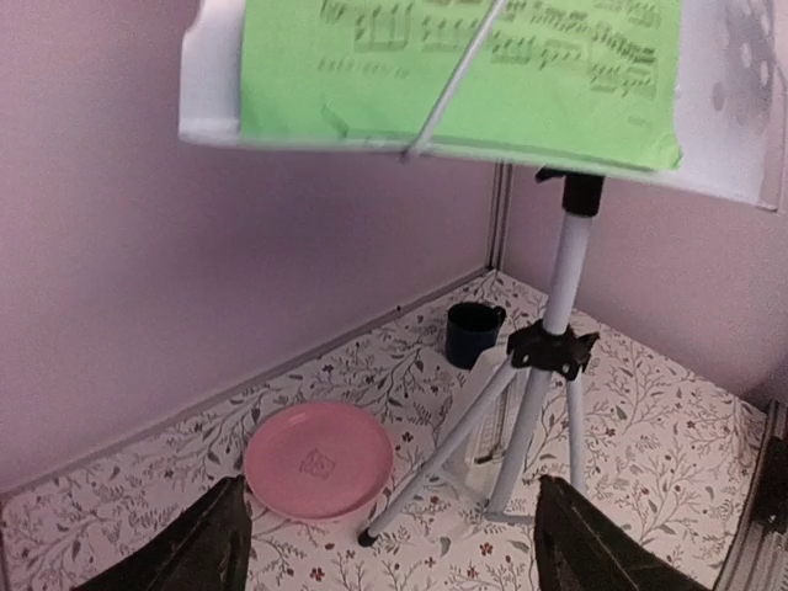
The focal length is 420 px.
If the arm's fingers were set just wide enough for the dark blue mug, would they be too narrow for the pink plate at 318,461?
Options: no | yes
yes
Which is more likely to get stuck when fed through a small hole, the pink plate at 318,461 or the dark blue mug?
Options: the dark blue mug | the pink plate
the pink plate
